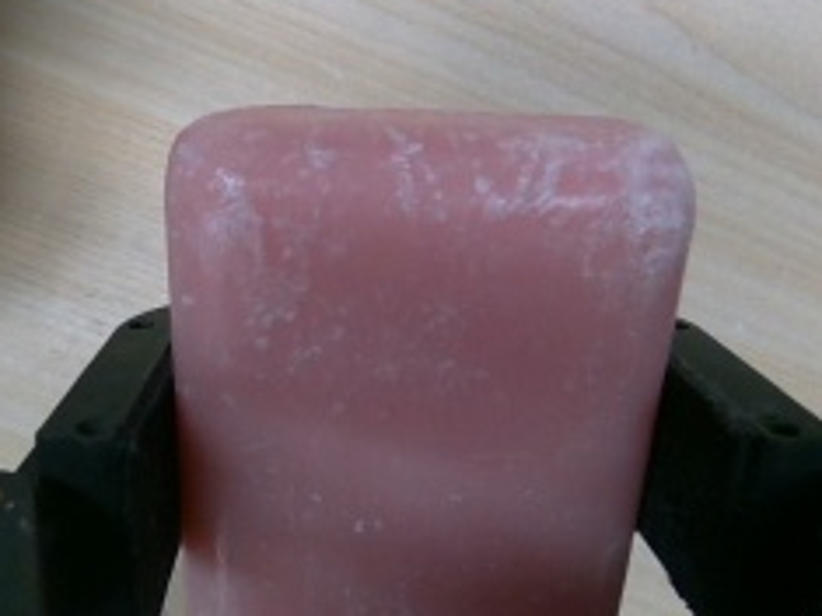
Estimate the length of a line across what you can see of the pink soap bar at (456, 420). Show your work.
Physical span ≈ 4.9 cm
Edge pixels: (180, 420), (652, 420)
Apparent span = 652 - 180 = 472 px
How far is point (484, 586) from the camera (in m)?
0.080
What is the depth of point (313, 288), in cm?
7.2
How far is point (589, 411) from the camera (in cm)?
7.5
